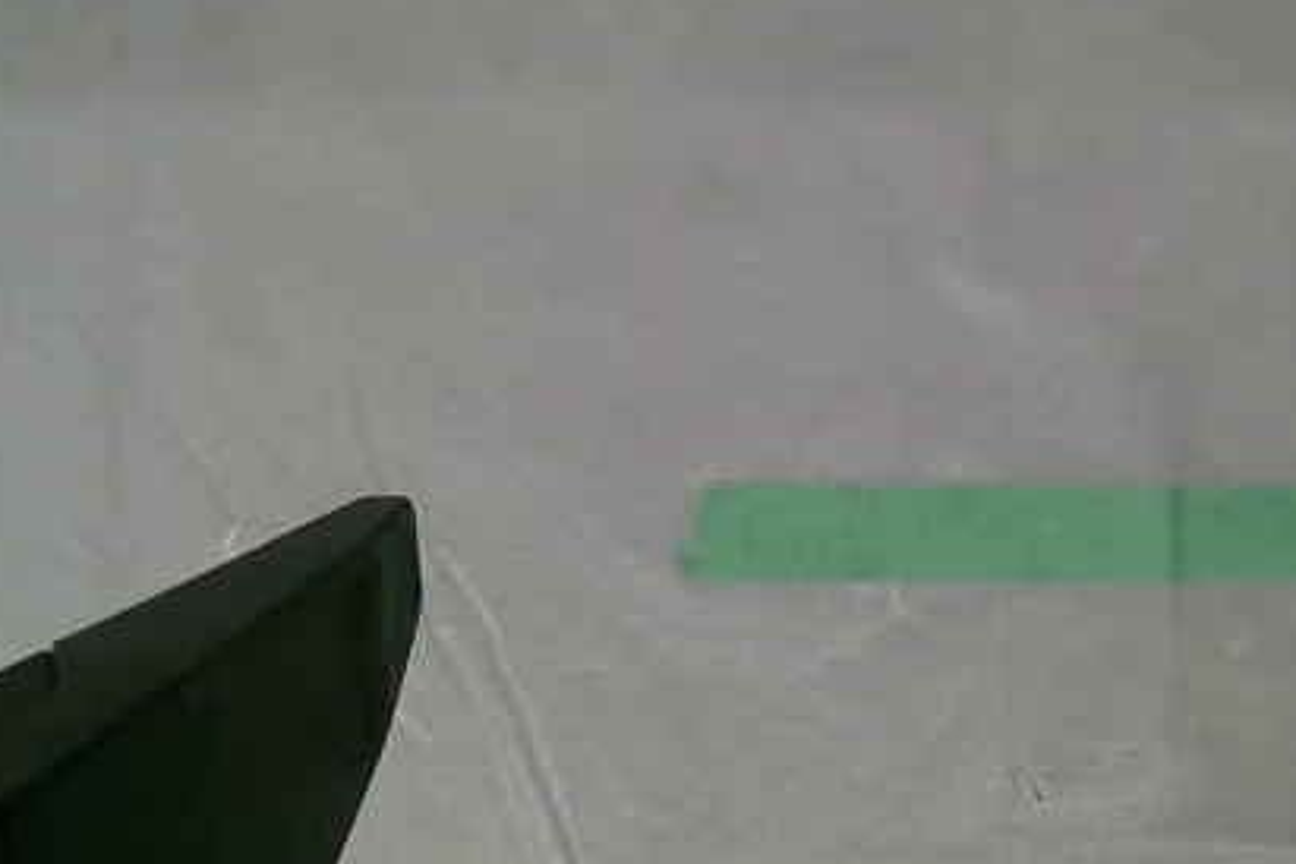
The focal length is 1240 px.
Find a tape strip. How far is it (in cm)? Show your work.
Position in the image: (982, 534)
Edges: (1124, 487), (1124, 581)
Span in the image = 581 - 487 = 94 px
Actual span ≈ 1.9 cm
Depth = focal length · actual span / span in the image = 1240 · 1.9 / 94 = 25.1 cm
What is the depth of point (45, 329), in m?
0.24
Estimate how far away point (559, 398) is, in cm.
24.1
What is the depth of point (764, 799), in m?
0.24
